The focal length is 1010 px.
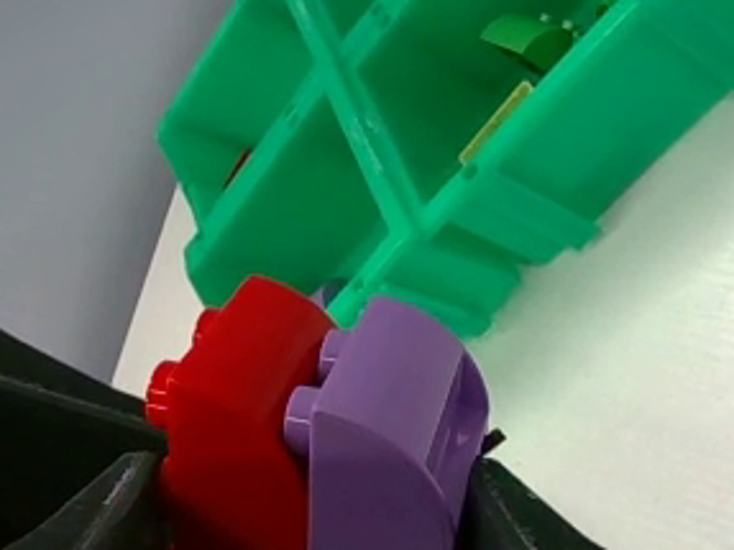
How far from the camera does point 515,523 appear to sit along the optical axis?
0.113 metres

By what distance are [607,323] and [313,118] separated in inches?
6.59

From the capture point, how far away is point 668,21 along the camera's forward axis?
1.195 feet

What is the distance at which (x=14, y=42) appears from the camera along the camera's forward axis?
0.708 m

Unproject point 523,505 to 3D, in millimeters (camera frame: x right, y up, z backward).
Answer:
(19, -28, -120)

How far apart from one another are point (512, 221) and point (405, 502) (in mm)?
301

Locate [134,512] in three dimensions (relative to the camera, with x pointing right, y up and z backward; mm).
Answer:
(-29, -29, -121)

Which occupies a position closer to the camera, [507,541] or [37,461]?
[507,541]

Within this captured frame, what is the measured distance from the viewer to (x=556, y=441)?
422 mm

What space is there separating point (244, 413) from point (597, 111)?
293mm

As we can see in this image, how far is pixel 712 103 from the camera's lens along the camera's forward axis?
0.413 metres

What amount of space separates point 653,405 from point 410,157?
0.143 m

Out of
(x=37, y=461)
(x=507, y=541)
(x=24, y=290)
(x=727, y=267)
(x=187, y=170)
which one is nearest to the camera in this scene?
(x=507, y=541)

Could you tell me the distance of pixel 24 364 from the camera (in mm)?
192

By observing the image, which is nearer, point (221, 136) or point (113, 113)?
point (221, 136)

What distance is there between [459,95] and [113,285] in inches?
15.13

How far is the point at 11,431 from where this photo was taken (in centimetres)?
18.4

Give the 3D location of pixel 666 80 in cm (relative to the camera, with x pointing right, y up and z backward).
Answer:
(11.2, 7.3, -39.1)

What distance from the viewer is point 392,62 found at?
0.473 metres

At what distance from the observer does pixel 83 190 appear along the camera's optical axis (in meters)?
0.753

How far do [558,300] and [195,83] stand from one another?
0.268 m

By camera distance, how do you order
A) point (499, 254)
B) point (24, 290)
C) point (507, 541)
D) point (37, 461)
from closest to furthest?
1. point (507, 541)
2. point (37, 461)
3. point (499, 254)
4. point (24, 290)
